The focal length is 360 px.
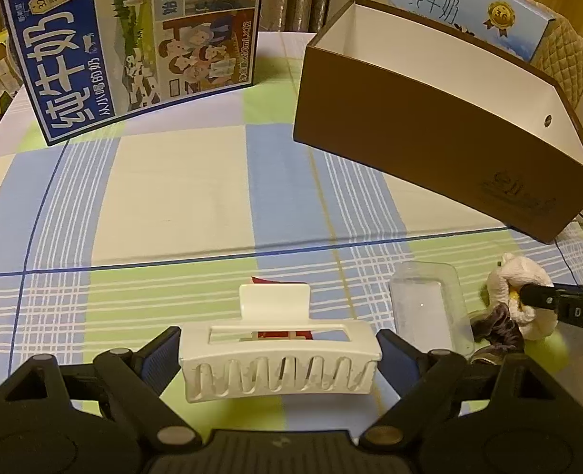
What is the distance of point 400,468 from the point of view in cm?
5.1

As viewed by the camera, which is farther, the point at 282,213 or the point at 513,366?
the point at 282,213

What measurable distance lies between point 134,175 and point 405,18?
436 mm

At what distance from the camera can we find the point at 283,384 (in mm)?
127

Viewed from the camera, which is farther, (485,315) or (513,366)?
(485,315)

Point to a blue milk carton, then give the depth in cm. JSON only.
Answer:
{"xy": [133, 36], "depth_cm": 31.0}

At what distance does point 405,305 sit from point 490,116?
0.19m

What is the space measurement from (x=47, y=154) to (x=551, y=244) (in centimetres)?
63.2

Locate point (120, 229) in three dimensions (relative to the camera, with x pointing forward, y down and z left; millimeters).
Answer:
(305, -8, 159)

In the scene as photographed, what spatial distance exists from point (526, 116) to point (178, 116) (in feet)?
1.75

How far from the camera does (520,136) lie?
0.28 m

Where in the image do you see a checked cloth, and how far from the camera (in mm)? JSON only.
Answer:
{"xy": [175, 202], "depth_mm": 329}

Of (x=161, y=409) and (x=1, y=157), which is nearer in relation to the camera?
(x=161, y=409)

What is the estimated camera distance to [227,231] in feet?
1.04

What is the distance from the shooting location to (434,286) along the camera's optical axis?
0.996 ft

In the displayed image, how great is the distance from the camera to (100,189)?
32.8cm

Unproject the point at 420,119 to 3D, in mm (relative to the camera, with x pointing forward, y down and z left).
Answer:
(316, -114, -125)

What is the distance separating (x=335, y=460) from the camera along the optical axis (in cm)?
5.4

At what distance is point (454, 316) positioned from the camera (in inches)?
11.21
